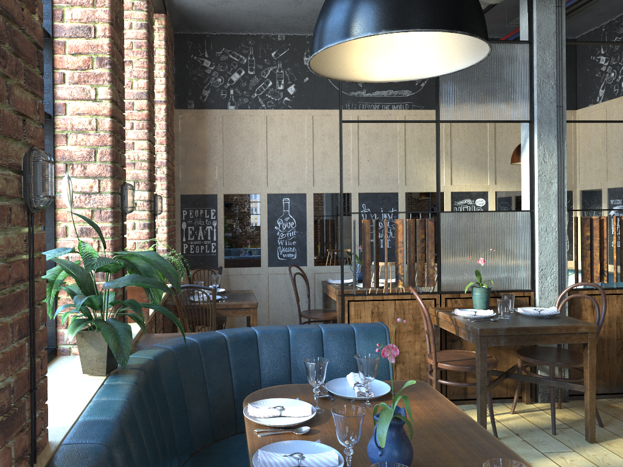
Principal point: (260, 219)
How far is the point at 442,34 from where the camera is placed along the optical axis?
68.7 inches

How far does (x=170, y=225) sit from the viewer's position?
4891mm

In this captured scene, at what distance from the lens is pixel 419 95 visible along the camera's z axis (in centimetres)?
574

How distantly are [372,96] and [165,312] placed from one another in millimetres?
4264

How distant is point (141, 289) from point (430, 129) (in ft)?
12.8

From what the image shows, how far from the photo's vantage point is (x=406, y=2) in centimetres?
136

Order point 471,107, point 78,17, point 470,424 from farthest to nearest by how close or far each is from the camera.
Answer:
point 471,107
point 78,17
point 470,424

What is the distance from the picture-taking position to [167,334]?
2828 millimetres

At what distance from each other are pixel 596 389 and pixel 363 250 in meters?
2.07

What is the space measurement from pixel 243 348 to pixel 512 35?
4.93 m

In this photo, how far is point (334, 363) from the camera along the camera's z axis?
2721mm

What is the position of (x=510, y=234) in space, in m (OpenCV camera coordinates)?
(1.87, 0.11, 4.00)

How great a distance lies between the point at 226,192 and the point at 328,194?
107cm

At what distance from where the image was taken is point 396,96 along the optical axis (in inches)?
225

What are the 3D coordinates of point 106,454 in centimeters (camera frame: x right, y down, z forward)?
(-39, 59, 135)

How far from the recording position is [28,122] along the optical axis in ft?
4.19

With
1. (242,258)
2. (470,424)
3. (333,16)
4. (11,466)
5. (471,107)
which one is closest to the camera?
(11,466)

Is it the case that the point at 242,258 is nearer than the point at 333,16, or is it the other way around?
the point at 333,16

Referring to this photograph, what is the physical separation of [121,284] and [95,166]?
24.9 inches

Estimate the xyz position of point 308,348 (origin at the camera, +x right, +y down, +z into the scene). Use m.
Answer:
(0.24, 0.65, 2.73)

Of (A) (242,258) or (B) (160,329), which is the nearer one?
(B) (160,329)

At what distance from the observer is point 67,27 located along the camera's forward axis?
2287mm

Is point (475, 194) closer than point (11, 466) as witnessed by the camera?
No
